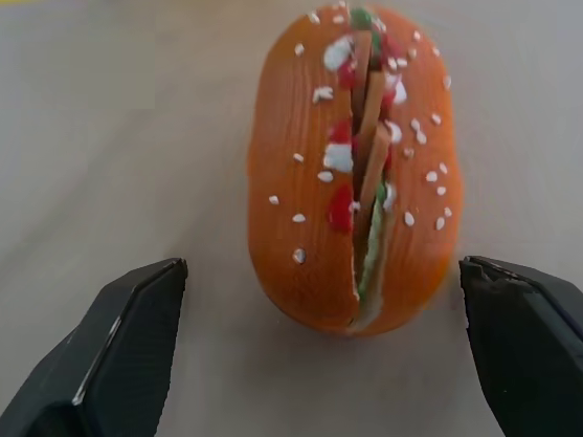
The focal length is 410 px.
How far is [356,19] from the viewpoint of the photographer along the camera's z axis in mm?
91

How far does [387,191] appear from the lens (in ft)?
0.270

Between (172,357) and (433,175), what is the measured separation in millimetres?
67

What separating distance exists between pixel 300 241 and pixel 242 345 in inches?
1.35

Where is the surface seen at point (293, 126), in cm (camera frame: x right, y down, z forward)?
(0.0, -1.8, 8.2)

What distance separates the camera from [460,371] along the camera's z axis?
3.45 inches

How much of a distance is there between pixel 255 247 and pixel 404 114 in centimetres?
4.2

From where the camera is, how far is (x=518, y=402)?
7.3 cm

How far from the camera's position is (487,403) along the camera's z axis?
84 millimetres

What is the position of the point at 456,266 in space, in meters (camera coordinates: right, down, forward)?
(0.041, 0.012, 0.102)

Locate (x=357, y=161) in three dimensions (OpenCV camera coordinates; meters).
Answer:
(0.013, -0.011, 0.082)

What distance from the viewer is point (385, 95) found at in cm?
8.8

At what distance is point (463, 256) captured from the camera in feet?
0.332

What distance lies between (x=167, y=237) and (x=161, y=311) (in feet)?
0.093

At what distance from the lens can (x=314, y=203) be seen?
0.078 meters

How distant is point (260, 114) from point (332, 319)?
45mm

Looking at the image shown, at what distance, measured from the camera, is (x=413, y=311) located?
3.44 inches

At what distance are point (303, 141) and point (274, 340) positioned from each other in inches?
1.82
